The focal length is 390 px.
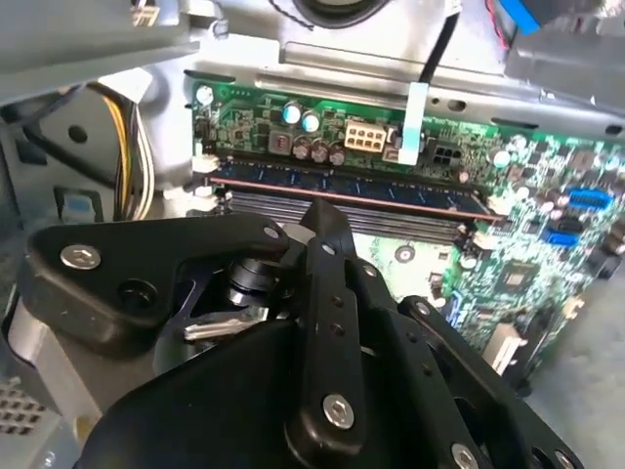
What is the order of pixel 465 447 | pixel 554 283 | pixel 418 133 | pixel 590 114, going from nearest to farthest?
pixel 465 447
pixel 418 133
pixel 590 114
pixel 554 283

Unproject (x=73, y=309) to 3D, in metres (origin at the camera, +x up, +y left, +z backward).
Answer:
(-0.012, 0.039, -0.063)

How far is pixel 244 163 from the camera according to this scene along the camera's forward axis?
0.626 feet

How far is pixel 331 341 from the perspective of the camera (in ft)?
0.25

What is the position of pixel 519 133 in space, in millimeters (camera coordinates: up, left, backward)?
(51, -104, -193)

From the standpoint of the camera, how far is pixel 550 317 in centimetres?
24.9

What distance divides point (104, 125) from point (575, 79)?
21.4 cm

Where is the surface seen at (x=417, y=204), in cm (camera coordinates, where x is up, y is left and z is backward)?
(1.3, -4.8, -17.6)

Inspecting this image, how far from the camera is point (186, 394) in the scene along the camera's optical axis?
0.201 feet

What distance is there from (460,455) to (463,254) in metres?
0.18

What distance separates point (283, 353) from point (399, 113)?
14.6 centimetres

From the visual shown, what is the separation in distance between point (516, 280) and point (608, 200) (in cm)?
6.5

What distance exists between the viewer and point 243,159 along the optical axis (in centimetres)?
19.4

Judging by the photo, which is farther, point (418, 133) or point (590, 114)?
point (590, 114)

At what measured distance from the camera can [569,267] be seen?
9.09 inches

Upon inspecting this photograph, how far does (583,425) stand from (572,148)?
0.554 feet

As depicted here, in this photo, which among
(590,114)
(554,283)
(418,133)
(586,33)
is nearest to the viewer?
(586,33)

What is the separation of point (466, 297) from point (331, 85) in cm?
15.3

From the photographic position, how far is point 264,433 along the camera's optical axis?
0.201ft

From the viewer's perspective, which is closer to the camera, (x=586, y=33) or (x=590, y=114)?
(x=586, y=33)

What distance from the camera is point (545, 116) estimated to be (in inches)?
7.78

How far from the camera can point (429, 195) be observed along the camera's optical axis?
187 millimetres

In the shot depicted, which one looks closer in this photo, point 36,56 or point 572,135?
point 36,56
